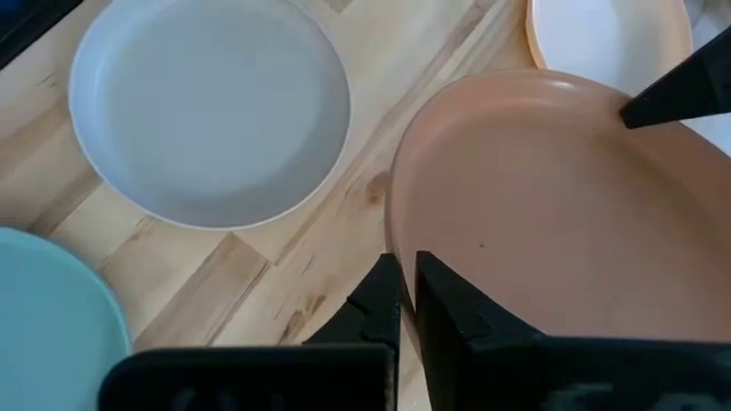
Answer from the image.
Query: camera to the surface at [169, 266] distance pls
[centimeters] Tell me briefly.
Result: Seen from the camera, the surface at [169, 266] lies at a depth of 26.3cm.
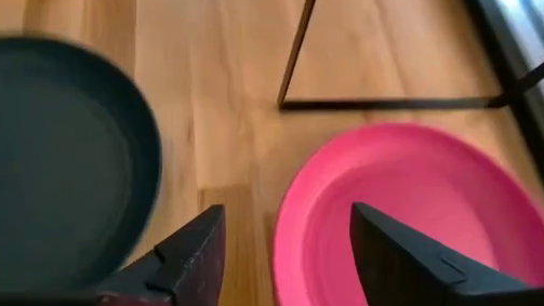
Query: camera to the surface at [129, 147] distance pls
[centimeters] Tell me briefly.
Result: Seen from the camera, the surface at [129, 147] lies at a depth of 23.2cm.
